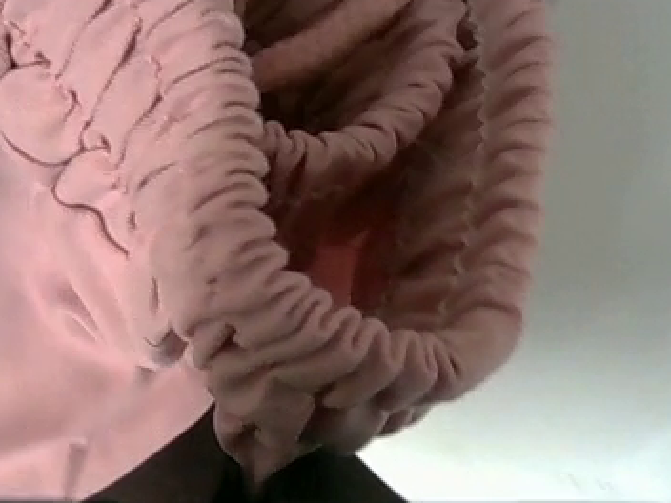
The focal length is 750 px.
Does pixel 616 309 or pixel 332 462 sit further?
pixel 616 309

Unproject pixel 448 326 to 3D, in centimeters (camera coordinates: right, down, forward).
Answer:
(1.6, 1.1, 10.6)

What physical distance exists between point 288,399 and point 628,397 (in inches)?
3.75

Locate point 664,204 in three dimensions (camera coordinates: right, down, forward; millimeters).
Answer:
(58, -8, 133)

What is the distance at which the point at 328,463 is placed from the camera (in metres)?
0.090

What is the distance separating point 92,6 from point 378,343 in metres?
0.062

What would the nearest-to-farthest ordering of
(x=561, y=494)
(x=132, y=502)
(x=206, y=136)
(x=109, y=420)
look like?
(x=132, y=502)
(x=206, y=136)
(x=109, y=420)
(x=561, y=494)

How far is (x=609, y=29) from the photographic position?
0.118m

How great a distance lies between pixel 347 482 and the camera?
0.084 meters

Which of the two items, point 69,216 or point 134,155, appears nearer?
point 134,155

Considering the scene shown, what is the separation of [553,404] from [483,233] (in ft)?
0.240

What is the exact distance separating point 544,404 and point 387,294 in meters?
0.069

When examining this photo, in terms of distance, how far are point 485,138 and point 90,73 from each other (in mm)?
58

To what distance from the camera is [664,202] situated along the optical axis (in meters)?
0.133

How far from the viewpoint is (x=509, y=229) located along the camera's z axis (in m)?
0.107

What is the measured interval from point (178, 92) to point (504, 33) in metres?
0.047

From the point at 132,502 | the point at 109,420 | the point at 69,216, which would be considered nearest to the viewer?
the point at 132,502

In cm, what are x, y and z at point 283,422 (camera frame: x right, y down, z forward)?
(-0.7, 2.2, 9.5)

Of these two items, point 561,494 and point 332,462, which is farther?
point 561,494

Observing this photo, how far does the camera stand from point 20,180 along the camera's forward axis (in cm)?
13.8

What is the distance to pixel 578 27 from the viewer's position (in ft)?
0.389

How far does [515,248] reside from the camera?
10.7 cm

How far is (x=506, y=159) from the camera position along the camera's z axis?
0.356 feet
